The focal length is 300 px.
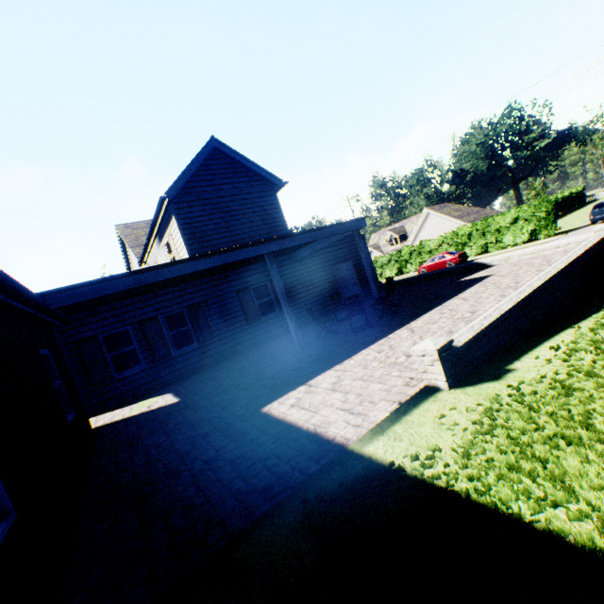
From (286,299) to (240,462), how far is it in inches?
226

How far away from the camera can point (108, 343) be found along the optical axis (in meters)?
10.9

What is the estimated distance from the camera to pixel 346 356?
7.04 m

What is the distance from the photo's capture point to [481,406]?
3680mm

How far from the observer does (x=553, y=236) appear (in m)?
26.1

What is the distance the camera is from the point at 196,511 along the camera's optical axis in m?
3.27

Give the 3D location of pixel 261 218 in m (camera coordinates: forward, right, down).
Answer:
(14.59, -1.94, -4.03)

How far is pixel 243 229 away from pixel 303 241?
18.0ft

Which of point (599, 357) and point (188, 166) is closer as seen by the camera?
point (599, 357)

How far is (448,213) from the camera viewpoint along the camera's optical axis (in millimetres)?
42562

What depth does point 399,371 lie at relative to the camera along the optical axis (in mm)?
5105

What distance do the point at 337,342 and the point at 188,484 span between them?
561 centimetres

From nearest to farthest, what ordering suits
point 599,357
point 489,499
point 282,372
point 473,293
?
point 489,499
point 599,357
point 282,372
point 473,293

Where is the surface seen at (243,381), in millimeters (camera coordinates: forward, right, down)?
(7980, -1559, 2107)

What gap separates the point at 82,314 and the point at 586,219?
4282 cm

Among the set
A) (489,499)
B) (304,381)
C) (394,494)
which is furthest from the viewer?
(304,381)

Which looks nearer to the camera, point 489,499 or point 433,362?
point 489,499

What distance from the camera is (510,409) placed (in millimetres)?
3406

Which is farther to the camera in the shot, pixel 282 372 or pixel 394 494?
pixel 282 372

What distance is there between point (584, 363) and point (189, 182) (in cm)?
1374

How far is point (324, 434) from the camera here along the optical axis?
3.93 meters

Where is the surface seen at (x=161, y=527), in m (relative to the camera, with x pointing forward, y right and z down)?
(3.21, -1.49, 2.39)

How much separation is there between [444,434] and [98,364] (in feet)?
36.7
